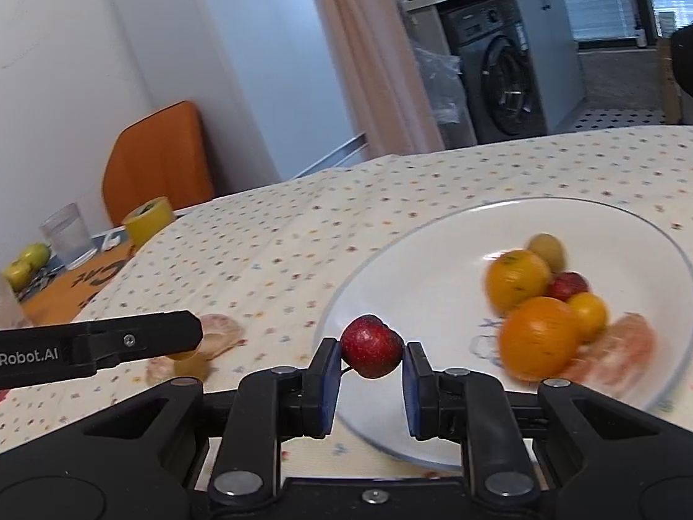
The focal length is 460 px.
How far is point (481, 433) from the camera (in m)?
0.073
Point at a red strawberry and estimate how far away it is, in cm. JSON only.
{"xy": [369, 346], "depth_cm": 12.8}
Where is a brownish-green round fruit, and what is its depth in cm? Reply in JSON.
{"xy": [545, 246], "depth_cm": 26.9}
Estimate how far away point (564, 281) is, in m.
0.242
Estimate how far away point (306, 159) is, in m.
1.198
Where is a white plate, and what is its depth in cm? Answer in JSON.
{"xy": [421, 285], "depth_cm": 30.2}
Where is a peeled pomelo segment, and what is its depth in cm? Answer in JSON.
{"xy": [614, 363], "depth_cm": 17.7}
